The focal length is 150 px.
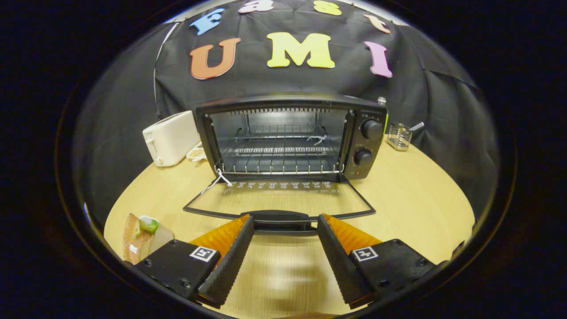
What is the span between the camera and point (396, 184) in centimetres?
28.3

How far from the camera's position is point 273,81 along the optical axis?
575 millimetres

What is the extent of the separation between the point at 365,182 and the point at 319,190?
0.118 metres

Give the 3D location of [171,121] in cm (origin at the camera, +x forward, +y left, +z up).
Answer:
(31.2, 34.9, 15.3)

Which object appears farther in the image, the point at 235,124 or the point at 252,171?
the point at 235,124

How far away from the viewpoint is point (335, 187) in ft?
0.960

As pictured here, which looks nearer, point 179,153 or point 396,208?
point 396,208

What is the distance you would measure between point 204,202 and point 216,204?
0.027m

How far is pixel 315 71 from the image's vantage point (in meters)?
0.546

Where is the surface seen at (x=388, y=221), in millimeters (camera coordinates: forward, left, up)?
(199, -186, -118)

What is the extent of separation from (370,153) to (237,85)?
26.29 inches

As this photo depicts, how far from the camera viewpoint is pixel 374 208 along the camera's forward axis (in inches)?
9.09

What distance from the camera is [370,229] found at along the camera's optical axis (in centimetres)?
19.2

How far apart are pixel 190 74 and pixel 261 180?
0.784m

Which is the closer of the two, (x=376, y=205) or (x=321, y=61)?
(x=376, y=205)

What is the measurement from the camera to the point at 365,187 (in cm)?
28.4

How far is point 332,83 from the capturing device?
0.576 m
